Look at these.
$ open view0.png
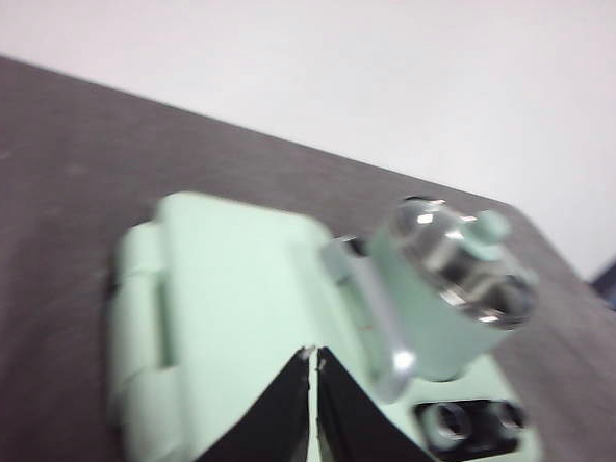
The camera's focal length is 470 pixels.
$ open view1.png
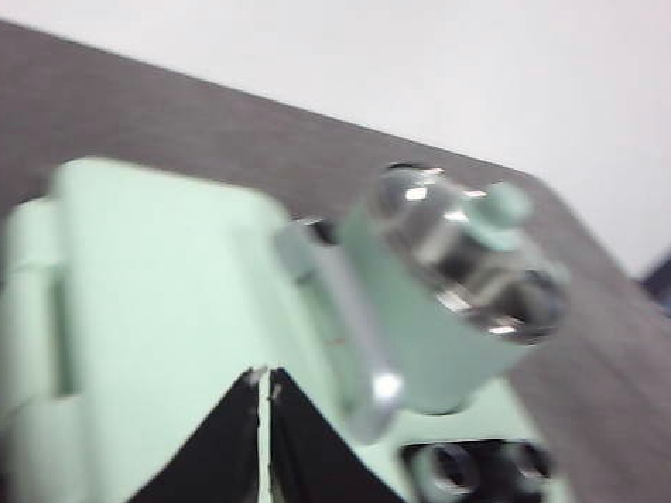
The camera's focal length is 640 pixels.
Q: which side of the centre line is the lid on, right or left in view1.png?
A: right
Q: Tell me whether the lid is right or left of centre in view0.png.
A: right
